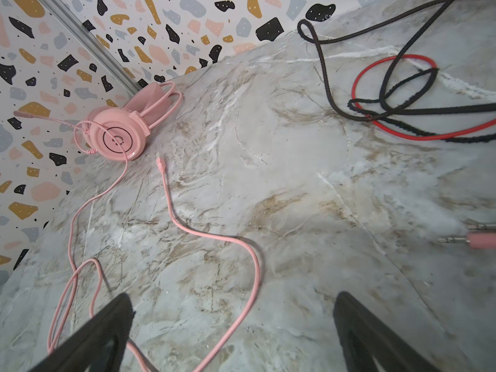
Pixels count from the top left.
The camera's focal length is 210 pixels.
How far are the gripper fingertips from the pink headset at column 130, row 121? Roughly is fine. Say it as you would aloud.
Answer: Forty-one centimetres
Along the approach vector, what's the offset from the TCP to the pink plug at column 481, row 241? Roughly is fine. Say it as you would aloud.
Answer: Four centimetres
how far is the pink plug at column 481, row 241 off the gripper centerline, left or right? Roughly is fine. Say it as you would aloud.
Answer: Right: fifteen centimetres
